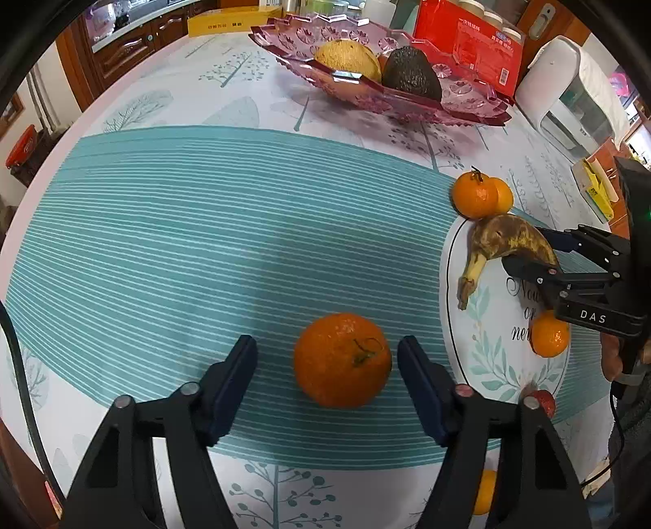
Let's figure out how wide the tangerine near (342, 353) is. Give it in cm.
Probably around 4.2cm.
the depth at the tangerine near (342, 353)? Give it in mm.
96mm.
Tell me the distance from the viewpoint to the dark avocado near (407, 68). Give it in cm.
The dark avocado near (407, 68) sits about 15.2cm away.
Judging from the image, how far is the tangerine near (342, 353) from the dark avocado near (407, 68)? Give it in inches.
It comes to 9.0in.
